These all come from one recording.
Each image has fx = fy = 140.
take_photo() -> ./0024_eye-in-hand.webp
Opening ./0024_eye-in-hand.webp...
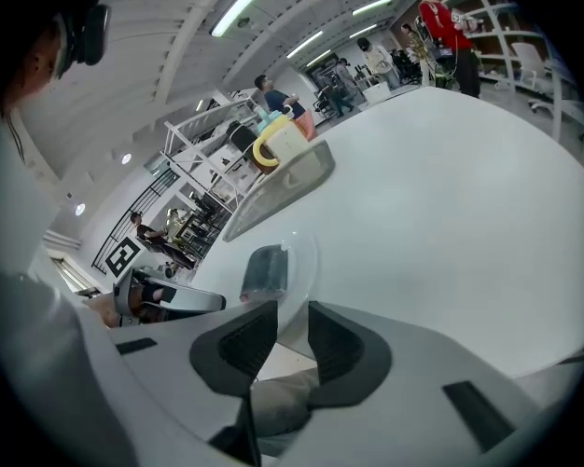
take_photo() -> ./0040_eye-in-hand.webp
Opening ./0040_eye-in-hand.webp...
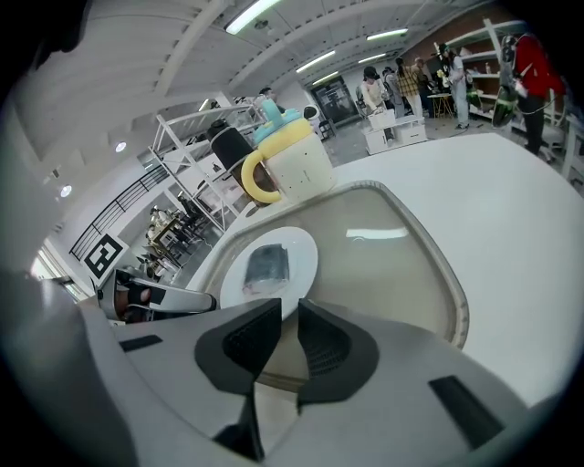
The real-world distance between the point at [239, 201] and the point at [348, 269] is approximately 1.939 m.
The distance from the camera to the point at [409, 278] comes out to 0.089 m.
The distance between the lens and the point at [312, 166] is 0.229 m.
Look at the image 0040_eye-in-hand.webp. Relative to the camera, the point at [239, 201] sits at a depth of 1.841 m.
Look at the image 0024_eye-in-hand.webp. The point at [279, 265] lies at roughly 0.145 m from the camera.
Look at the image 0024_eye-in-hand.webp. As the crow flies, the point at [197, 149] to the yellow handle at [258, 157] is 1.674 m.
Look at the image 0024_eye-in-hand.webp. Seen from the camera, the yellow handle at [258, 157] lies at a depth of 0.443 m.
